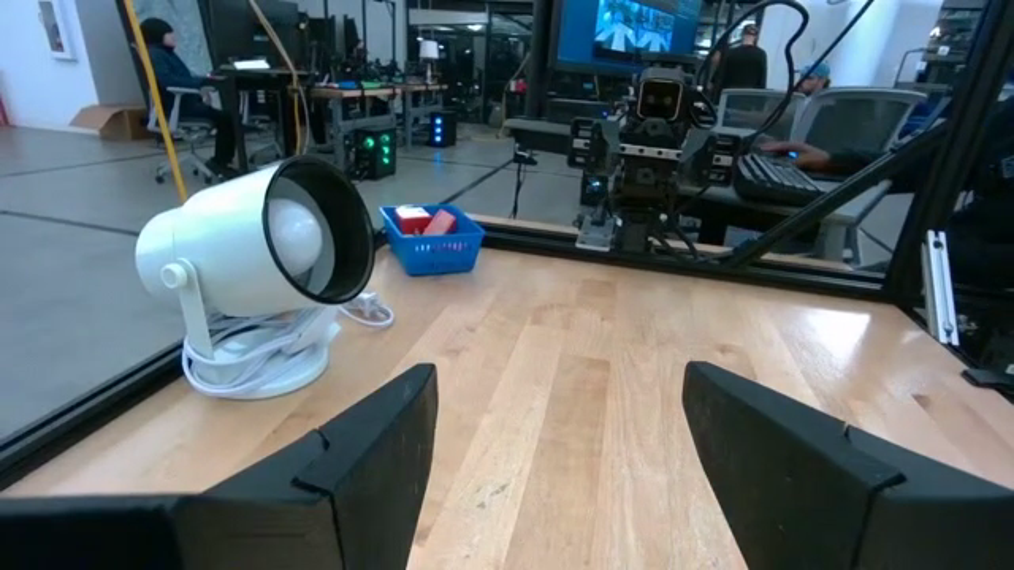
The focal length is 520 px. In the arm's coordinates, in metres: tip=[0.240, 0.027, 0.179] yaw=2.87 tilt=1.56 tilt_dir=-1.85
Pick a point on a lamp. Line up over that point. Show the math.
Lamp: pixel (259, 252)
Spot straight below the gripper: below the image
Gap right in the image ≈ -0.168 m
Gap up in the image ≈ 0.218 m
Image right, in the arm's axes = (cos(yaw), sin(yaw)) = (cos(2.87), sin(2.87)) = (-0.963, 0.268)
Image up, in the arm's axes = (-sin(yaw), cos(yaw)) = (-0.268, -0.963)
Move = gap right × image right + gap up × image up = -0.168 × (-0.963, 0.268) + 0.218 × (-0.268, -0.963) = (0.103, -0.255) m
New position = tip + move = (0.240, 0.027) + (0.103, -0.255) = (0.343, -0.228) m
Length of the move = √(0.103² + (-0.255)²) = 0.275 m
Lined up before moving (within 0.02 m)? 0.275 ≥ 0.02, so no
